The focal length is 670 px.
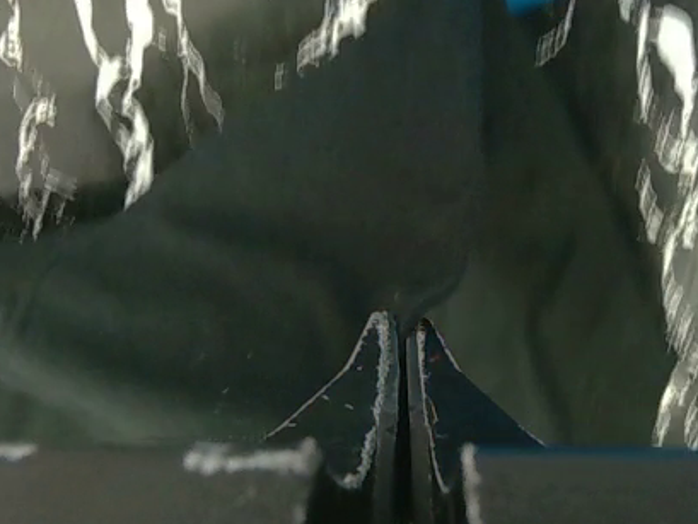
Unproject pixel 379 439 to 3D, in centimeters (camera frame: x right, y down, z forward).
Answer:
(0.4, 2.2, 8.3)

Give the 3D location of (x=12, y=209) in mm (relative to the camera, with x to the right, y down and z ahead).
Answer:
(-172, -28, 359)

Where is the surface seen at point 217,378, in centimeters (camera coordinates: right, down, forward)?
(-5.4, 4.8, 28.7)

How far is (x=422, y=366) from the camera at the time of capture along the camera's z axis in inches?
4.36

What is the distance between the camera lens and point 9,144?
0.346 m

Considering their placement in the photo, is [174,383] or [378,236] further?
[174,383]

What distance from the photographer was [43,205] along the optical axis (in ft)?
1.154

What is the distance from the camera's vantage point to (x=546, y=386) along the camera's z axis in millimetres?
276

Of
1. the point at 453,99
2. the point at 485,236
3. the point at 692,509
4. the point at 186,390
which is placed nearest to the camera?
the point at 692,509

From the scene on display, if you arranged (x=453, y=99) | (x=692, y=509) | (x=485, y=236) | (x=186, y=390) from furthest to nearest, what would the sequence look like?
(x=186, y=390) → (x=485, y=236) → (x=453, y=99) → (x=692, y=509)

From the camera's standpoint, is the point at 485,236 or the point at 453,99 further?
the point at 485,236

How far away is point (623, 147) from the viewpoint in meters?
0.252

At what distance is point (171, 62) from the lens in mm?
303

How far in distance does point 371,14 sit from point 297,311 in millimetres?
124

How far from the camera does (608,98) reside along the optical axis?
0.248 m

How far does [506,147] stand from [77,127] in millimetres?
205

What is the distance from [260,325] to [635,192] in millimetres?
161

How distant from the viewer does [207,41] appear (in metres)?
0.294

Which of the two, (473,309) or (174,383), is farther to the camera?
(174,383)

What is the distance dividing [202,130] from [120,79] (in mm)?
45

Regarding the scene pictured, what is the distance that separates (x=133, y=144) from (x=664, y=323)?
0.827ft

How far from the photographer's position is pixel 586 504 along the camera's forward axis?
1.24 inches

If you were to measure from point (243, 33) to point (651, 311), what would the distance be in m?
0.209
